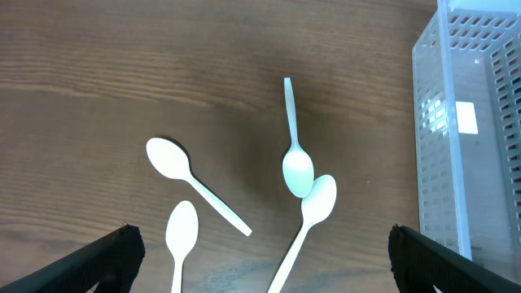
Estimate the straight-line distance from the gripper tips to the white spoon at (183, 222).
approx 9.5in
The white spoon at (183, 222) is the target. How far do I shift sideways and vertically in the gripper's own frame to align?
left 3.7in, then down 5.7in
